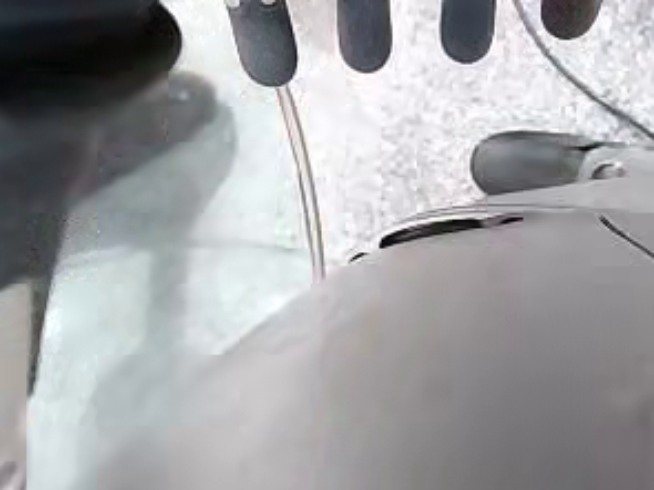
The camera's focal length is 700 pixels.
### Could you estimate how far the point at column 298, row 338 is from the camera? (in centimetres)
Around 10.7 centimetres.

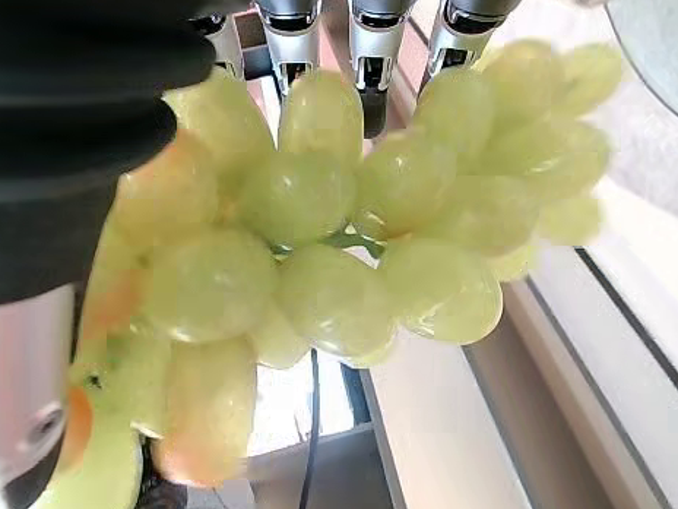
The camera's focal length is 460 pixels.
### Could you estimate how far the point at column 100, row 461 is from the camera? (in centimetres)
Around 8.1 centimetres.

